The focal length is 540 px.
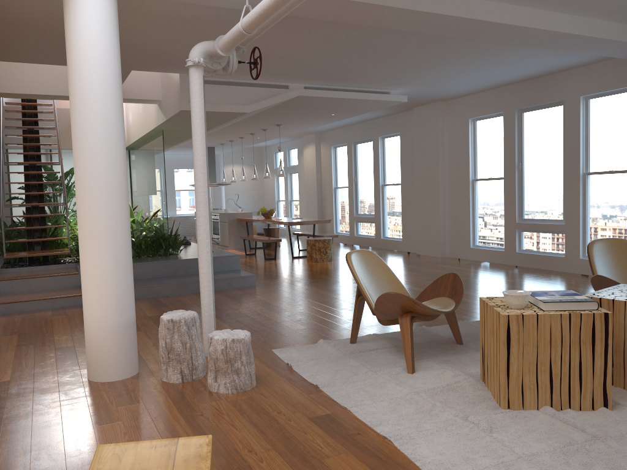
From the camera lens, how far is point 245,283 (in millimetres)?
7068

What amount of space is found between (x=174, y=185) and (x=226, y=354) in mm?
14071

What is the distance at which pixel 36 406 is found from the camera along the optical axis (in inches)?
124

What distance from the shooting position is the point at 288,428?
2735 millimetres

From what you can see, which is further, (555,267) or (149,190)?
(149,190)

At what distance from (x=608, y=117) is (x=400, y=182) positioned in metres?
4.54

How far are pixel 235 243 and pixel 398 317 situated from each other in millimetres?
9084

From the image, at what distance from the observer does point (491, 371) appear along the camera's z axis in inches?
120

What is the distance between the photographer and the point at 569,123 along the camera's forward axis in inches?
285

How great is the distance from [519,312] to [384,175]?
342 inches

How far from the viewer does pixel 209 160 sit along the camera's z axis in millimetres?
14241

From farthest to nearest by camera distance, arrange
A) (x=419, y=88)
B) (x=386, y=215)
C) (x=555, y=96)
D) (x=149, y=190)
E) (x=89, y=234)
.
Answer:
(x=386, y=215) → (x=149, y=190) → (x=419, y=88) → (x=555, y=96) → (x=89, y=234)

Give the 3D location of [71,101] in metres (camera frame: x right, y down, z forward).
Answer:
(-1.53, -0.84, 3.44)

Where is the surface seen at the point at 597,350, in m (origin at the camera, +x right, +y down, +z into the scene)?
(1.46, 0.59, 2.78)

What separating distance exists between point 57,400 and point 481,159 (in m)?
7.42

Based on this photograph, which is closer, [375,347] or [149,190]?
[375,347]

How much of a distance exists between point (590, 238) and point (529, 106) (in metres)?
2.08

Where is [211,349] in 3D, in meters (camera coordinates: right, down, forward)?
(-0.62, 0.69, 3.28)

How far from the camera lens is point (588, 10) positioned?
199 inches

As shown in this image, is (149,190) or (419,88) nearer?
(419,88)

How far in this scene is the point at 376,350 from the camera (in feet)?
13.0

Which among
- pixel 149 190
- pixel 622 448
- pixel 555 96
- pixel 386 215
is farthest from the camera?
pixel 386 215

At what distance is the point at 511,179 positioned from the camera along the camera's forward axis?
818cm
